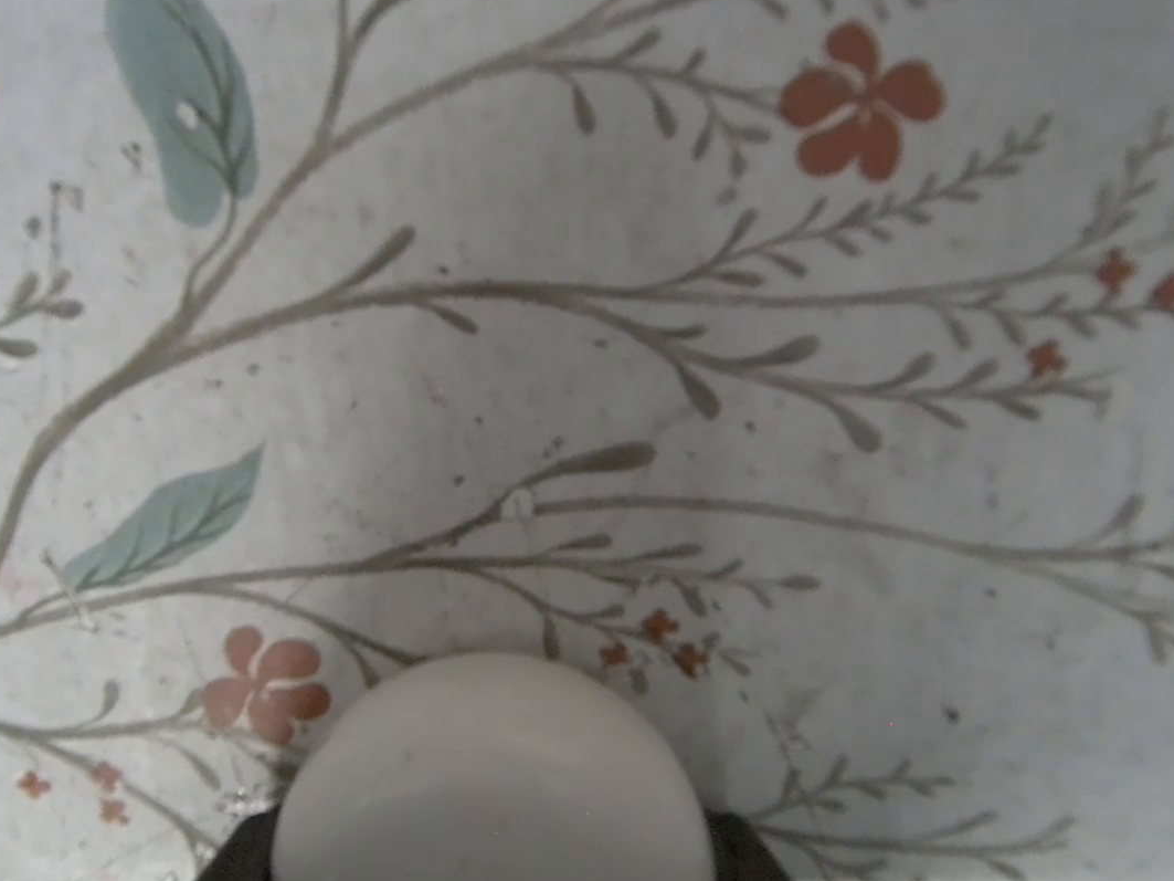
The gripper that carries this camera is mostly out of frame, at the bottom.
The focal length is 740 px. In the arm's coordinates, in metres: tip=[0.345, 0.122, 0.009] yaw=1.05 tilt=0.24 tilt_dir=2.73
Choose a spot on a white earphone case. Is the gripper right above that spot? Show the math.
White earphone case: pixel (496, 871)
Going straight down, the gripper lands at: (506, 854)
Error right in the image ≈ -0.001 m
Error up in the image ≈ 0.014 m (measured parallel to the ground, though from here the point appears below the landing spot)
Image right, in the arm's axes = (cos(yaw), sin(yaw)) = (cos(1.05), sin(1.05)) = (0.498, 0.867)
Image up, in the arm's axes = (-sin(yaw), cos(yaw)) = (-0.867, 0.498)
Move = error right * image right + error up * image up = -0.001 * (0.498, 0.867) + 0.014 * (-0.867, 0.498) = (-0.013, 0.006) m
Target = tip + move = (0.345, 0.122) + (-0.013, 0.006) = (0.332, 0.128) m
Distance to move = sqrt((-0.013)^2 + 0.006^2) = 0.014 m
Lined up (within 0.02 m)? 0.014 < 0.02, so yes
